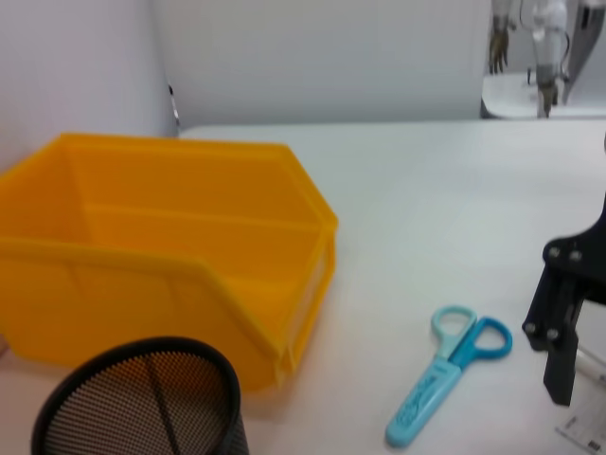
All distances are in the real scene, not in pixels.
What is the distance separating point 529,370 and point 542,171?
0.276 m

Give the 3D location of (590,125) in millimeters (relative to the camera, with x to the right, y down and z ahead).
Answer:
(330, -117, 656)

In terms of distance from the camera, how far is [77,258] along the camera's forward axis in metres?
0.320

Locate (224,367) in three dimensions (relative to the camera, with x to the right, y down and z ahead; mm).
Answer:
(-31, 60, 251)

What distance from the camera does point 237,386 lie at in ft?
0.788

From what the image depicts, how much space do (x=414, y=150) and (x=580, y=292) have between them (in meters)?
0.382

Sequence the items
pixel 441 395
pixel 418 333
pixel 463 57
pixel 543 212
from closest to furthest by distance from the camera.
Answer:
pixel 441 395 < pixel 418 333 < pixel 543 212 < pixel 463 57

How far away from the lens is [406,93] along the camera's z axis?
0.724 meters

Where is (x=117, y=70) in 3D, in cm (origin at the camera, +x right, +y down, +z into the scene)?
(-19.2, -17.1, 62.3)

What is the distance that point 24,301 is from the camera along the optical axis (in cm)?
36.2

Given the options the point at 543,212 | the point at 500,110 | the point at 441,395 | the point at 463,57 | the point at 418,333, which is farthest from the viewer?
the point at 500,110

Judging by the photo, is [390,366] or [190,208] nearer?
[390,366]

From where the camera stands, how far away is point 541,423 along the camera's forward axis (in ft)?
1.098

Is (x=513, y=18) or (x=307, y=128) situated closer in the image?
(x=307, y=128)

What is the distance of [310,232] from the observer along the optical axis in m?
0.420

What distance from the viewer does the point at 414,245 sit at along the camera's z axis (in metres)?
0.492

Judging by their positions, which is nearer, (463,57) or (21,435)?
(21,435)

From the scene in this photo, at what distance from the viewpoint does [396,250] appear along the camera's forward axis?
0.488m

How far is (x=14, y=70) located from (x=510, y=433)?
0.423 meters

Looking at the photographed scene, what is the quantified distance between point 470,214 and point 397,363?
0.647 ft

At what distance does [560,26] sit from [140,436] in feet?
5.394

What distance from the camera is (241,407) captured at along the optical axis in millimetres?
364

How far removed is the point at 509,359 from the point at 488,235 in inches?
5.69
